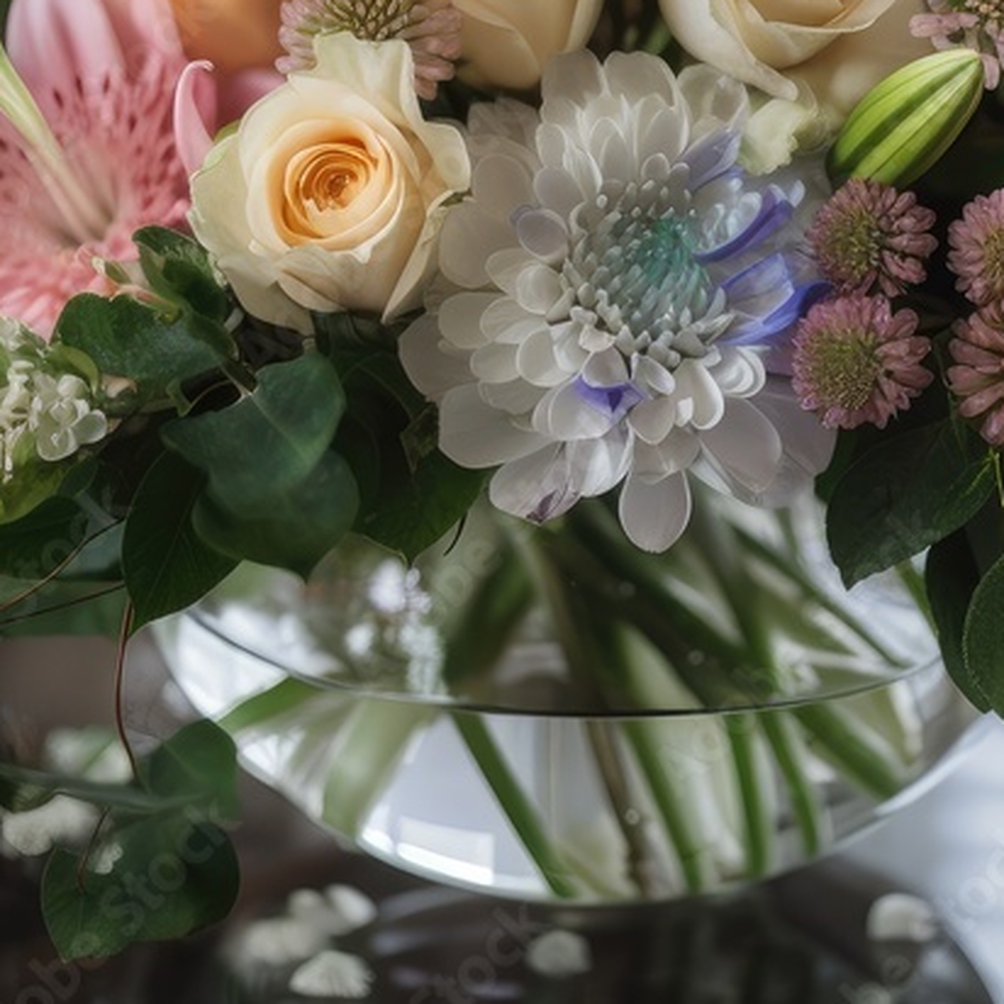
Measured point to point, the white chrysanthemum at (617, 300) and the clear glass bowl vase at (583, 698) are 14.9 centimeters apart.
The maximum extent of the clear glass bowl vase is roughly 19.3 centimeters.
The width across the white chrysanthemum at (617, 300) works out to 9.9 centimeters.
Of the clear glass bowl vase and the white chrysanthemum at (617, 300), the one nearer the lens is the white chrysanthemum.
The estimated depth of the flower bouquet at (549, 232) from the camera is 68.0 centimeters.
